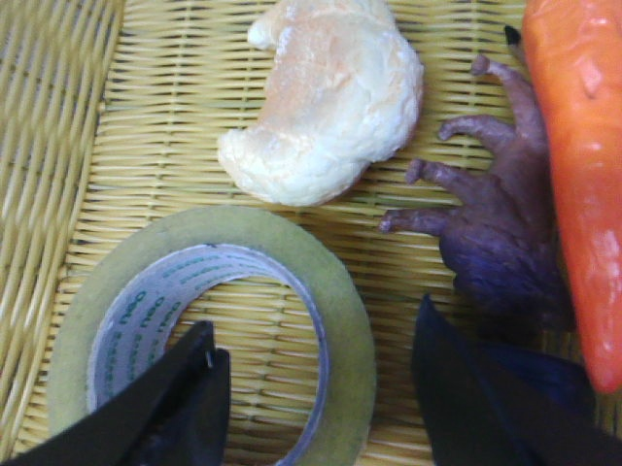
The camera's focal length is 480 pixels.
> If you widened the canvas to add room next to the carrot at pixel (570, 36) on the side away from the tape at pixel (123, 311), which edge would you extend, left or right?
right
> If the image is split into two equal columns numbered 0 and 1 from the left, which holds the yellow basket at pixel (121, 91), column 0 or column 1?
column 0
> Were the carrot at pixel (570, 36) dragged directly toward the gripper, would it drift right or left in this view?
left
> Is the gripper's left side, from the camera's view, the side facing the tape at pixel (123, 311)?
yes
